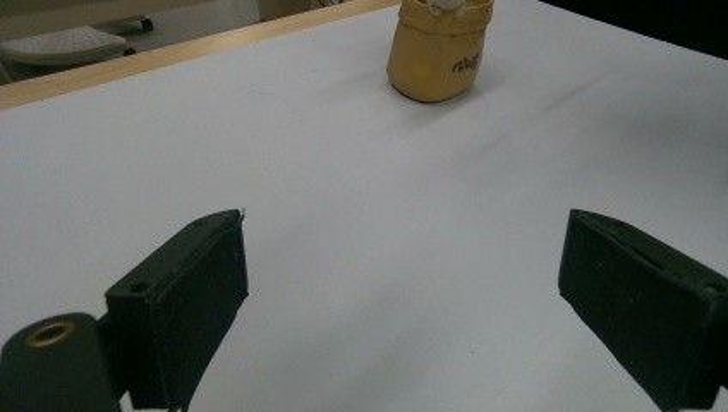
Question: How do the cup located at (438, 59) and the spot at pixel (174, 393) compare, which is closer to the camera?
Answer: the spot at pixel (174, 393)

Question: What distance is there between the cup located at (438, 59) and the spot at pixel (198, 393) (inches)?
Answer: ~10.9 inches

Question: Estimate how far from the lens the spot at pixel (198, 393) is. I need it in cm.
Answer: ~16.1 centimetres

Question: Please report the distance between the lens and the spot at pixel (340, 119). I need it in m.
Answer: ~0.309 metres

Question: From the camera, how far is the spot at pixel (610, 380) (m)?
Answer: ~0.170 metres

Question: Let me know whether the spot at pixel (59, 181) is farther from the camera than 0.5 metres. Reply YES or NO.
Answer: NO

